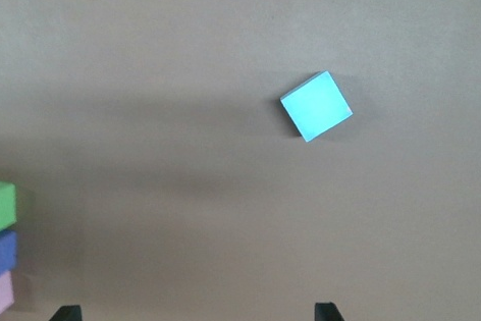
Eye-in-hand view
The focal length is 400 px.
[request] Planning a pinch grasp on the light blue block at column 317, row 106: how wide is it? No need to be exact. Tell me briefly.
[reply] About 6 cm.
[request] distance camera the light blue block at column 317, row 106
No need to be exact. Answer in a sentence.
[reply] The depth is 45 cm.
